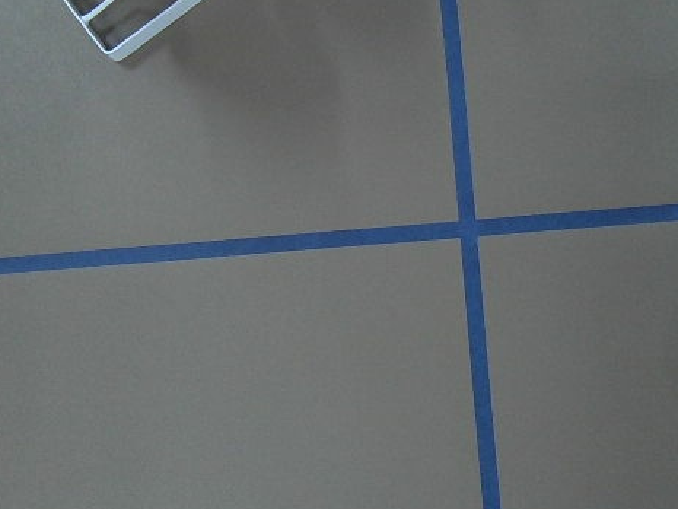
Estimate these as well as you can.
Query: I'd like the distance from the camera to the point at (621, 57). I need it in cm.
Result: 39.2cm
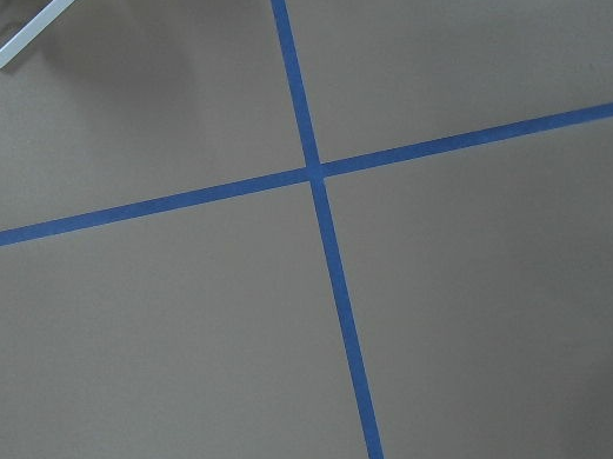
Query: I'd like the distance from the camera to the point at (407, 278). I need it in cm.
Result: 37.7cm
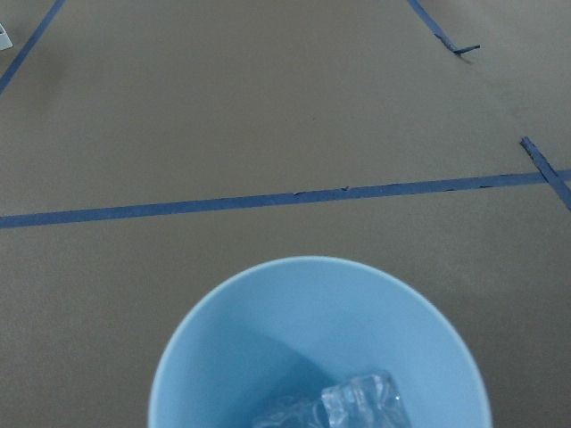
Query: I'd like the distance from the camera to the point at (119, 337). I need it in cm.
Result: 19.9cm
